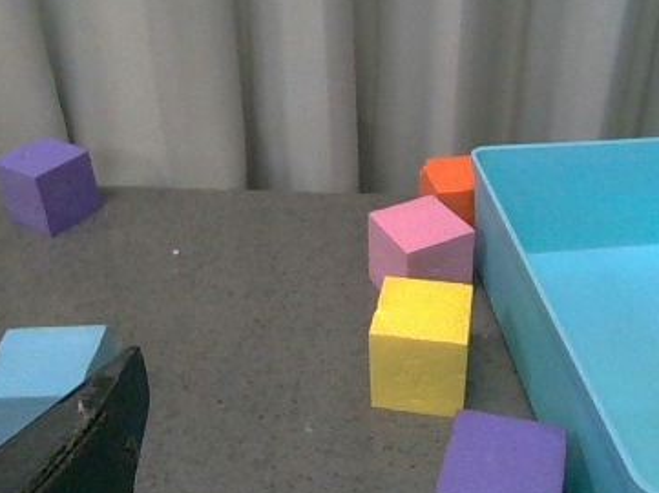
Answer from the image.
Relative to the jaws, the side-to-side position of the block located at (x=502, y=473) is 5.5 cm right.
The forward distance from the fingertips along the gripper's axis to the block located at (x=502, y=473) is 16.1 cm.
In the gripper's own frame, the block located at (x=502, y=473)'s up/down displacement from the approach line is 21.7 cm down.
